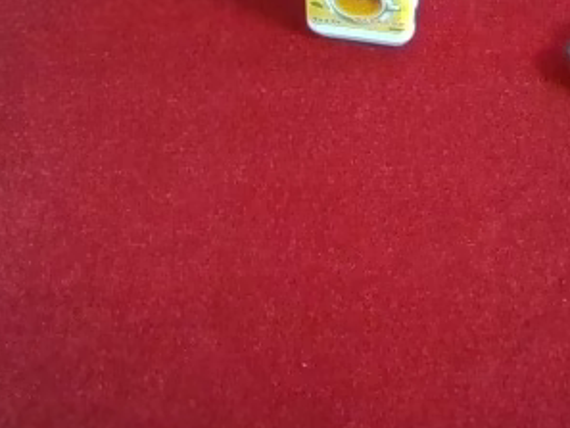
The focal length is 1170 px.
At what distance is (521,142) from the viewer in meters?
0.424

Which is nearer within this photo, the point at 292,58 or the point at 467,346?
the point at 467,346

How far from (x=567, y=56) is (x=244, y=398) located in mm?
174

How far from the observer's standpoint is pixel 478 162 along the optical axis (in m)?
0.421

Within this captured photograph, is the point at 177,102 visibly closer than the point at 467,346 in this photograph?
No

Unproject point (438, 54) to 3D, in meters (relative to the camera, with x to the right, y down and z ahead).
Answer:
(0.059, -0.061, 0.444)

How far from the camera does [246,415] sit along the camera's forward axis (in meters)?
0.378

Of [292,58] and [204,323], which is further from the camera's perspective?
[292,58]

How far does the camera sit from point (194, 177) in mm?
420

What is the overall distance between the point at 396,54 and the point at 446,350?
121 mm

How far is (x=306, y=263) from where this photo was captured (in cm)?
40.3

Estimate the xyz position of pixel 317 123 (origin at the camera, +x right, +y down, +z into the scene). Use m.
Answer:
(0.012, -0.033, 0.430)

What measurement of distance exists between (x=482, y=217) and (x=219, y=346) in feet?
0.334

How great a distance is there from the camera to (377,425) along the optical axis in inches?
14.77

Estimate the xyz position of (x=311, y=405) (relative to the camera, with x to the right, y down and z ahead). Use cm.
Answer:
(0.9, 6.1, 37.9)

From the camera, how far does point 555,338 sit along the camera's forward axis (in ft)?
1.270

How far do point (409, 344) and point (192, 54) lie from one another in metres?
0.142

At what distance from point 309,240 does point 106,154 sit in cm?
8.1

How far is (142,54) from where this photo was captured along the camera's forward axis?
0.447 metres

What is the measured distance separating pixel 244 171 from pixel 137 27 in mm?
78

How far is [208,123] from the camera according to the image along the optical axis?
0.431 m
